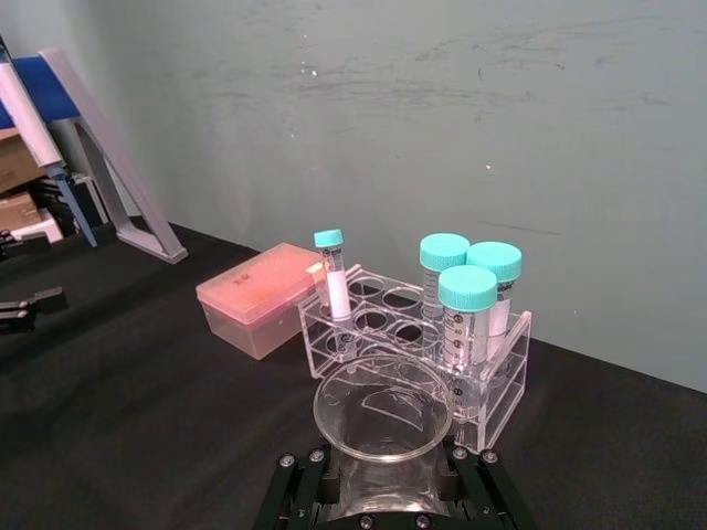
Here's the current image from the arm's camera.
Question: Can you tell me which is farther away, point (x=158, y=104) or point (x=677, y=19)?
Answer: point (x=158, y=104)

Question: Can you tell me which is farther away, point (x=286, y=300) or point (x=674, y=251)?
Answer: point (x=674, y=251)

Question: Can you tell me which is farther away, point (x=413, y=177) or point (x=525, y=21)?
Answer: point (x=413, y=177)

Question: Straight-line distance, point (x=677, y=112) to point (x=158, y=104)? Round it. Write numbers in words.
Answer: one hundred nine centimetres

